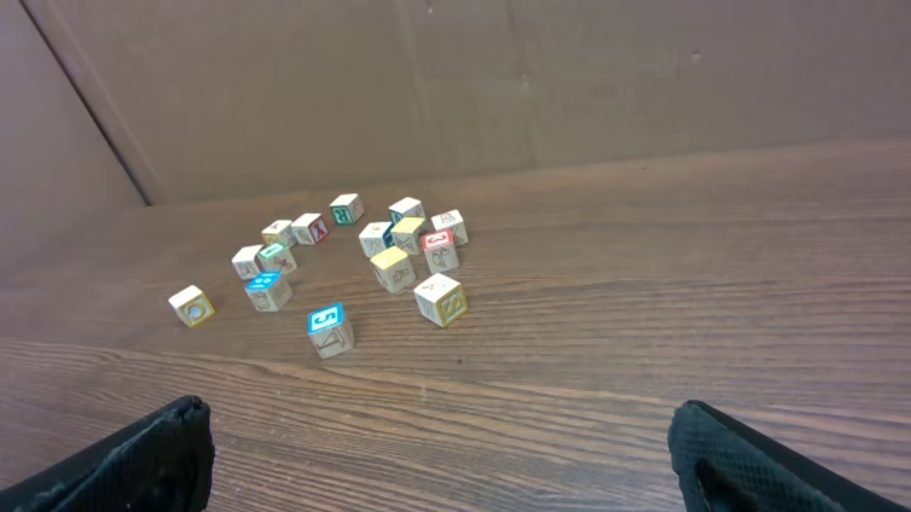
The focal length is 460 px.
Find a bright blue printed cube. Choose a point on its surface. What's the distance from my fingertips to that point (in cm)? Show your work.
Where the fingertips would meet: at (450, 423), depth: about 9.5 cm
Bright blue printed cube: at (330, 332), depth: about 39.0 cm
Ahead = object depth - fingertip depth = 39.0 - 9.5 = 29.5 cm
Right of the fingertips: about -10.2 cm
Down from the fingertips: about 3.1 cm
Total distance = sqrt(ahead^2 + right^2 + down^2) = sqrt(29.5^2 + (-10.2)^2 + 3.1^2) = 31.4 cm
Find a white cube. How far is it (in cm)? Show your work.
Position in the image: (437, 292)
Edge pixels: (421, 313), (461, 284)
Size in the image = sqrt((461 - 421)^2 + (313 - 284)^2) = 49 px
Actual size: about 4.3 cm
Depth = focal length * actual size / size in the image = 460 * 4.3 / 49 = 40.4 cm
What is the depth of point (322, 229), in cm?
60.3
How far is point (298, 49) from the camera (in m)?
0.664
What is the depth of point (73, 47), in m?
0.819
